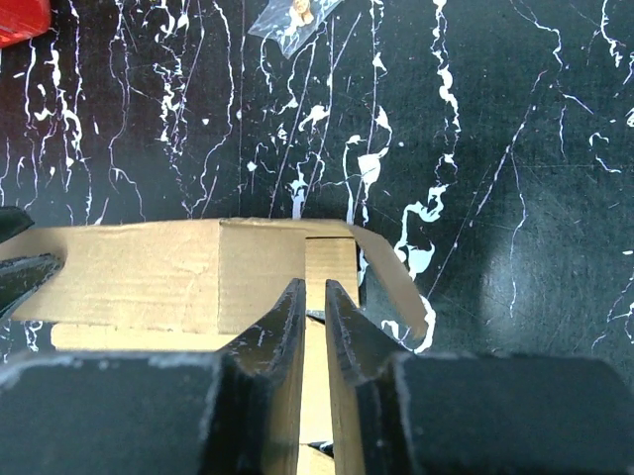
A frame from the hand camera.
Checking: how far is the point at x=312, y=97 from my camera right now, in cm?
About 24.3 centimeters.
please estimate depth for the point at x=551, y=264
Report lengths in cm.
It's roughly 20.5 centimeters from the lens.
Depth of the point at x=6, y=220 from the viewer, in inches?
Around 7.7 inches.
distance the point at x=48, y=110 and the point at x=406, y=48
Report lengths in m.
0.293 meters or so.
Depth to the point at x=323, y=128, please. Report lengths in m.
0.242 meters, roughly.
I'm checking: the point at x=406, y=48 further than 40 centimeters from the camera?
no
